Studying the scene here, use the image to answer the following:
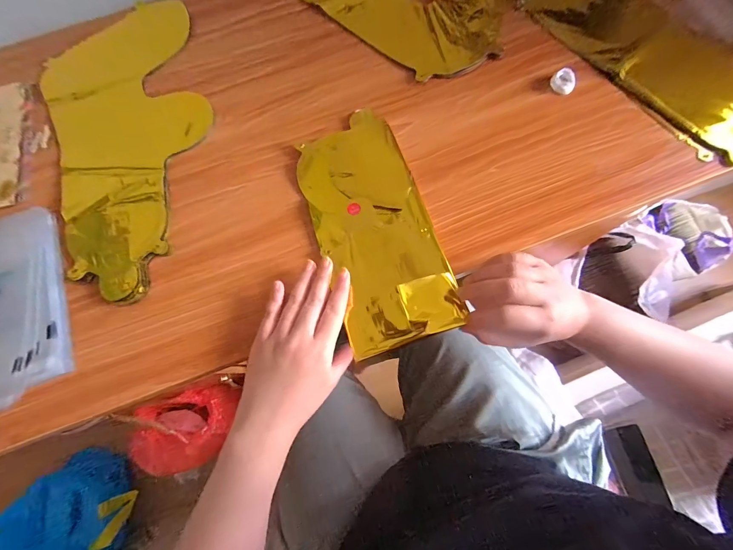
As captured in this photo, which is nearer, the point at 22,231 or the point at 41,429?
the point at 41,429

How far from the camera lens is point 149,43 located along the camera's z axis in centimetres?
44.1

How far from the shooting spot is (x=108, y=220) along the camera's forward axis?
0.370 m

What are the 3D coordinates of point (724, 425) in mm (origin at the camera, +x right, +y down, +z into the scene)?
(338, 142, 303)

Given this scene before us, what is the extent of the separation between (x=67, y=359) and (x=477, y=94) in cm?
54.7

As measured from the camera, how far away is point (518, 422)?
0.458 metres

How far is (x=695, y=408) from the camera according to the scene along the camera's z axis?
0.314 metres

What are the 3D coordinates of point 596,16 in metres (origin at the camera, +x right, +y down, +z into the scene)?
(0.332, -0.372, 0.462)

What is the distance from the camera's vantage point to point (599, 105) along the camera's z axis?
383 millimetres

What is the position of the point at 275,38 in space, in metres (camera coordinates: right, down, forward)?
(-0.126, -0.326, 0.442)

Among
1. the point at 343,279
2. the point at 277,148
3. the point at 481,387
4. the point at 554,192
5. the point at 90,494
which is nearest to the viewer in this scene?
the point at 343,279

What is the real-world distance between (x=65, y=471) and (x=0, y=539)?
0.166 meters

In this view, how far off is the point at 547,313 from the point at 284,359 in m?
0.235

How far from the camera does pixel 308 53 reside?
1.420 feet

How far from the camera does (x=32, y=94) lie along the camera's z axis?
16.70 inches

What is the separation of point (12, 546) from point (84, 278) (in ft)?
3.196

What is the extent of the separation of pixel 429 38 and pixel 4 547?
1400 mm

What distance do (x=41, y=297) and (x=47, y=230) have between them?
0.080 meters

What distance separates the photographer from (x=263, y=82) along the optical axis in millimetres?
427

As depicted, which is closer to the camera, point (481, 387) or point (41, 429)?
point (41, 429)

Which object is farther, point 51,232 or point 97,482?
point 97,482

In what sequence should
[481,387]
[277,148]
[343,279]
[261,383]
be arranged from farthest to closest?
1. [481,387]
2. [277,148]
3. [343,279]
4. [261,383]

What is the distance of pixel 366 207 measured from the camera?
1.185 feet
